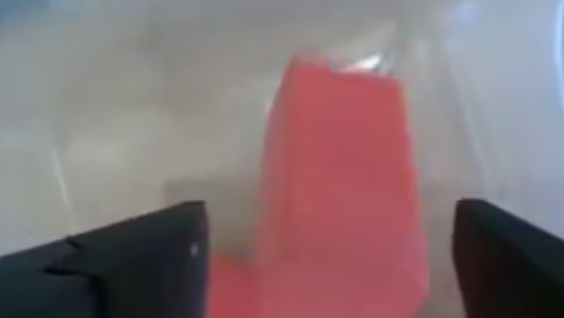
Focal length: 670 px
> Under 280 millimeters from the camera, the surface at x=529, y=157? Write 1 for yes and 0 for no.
1
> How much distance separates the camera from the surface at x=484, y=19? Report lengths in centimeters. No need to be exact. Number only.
19
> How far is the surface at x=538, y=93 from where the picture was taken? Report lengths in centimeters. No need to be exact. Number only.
19
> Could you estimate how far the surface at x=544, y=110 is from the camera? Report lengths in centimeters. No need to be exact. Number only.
19
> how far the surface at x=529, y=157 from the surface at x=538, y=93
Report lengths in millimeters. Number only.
18
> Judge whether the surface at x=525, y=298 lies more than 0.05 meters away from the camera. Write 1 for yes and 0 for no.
1
